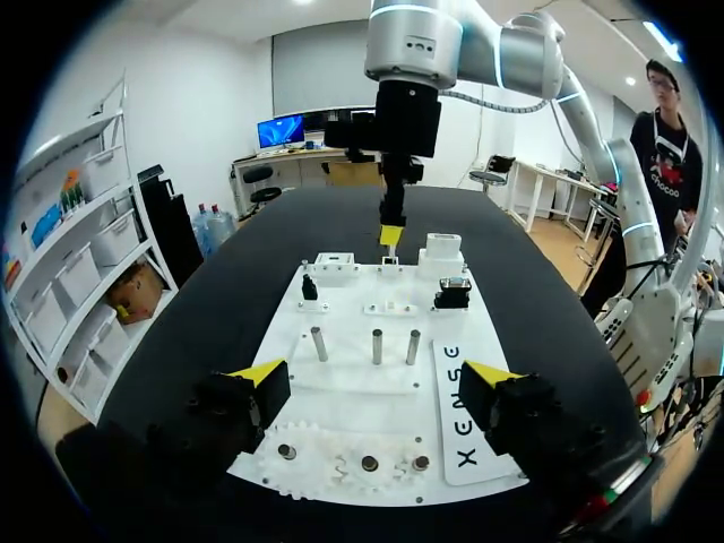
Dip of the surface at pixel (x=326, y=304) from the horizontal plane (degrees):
2°
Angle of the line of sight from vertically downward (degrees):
56°
